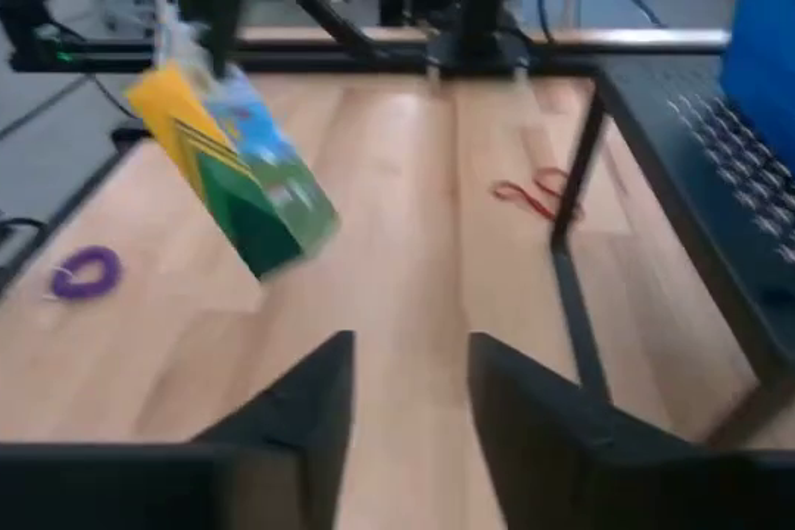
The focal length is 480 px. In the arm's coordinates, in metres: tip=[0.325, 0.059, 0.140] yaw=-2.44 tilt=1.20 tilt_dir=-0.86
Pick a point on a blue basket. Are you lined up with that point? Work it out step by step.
Blue basket: pixel (785, 68)
Going straight down, the gripper lands: below the picture
Gap right in the picture ~ 0.150 m
Gap up in the picture ~ 0.120 m
Picture right, in the arm's axes = (cos(yaw), sin(yaw)) = (cos(-2.44), sin(-2.44)) = (-0.764, -0.645)
Picture up, in the arm's axes = (-sin(yaw), cos(yaw)) = (0.645, -0.764)
Move = gap right * picture right + gap up * picture up = 0.150 * (-0.764, -0.645) + 0.120 * (0.645, -0.764) = (-0.037, -0.188) m
New position = tip + move = (0.325, 0.059) + (-0.037, -0.188) = (0.288, -0.129) m
Distance to move = sqrt((-0.037)**2 + (-0.188)**2) = 0.192 m
Lined up (within 0.02 m)? 0.192 >= 0.02, so no
